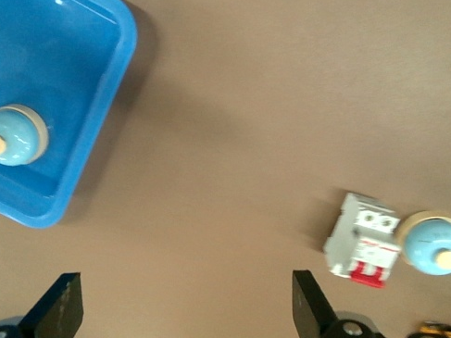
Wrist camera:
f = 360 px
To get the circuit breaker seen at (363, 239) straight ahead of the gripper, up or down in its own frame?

Shift down.

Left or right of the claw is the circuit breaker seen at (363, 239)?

Right, that's it.

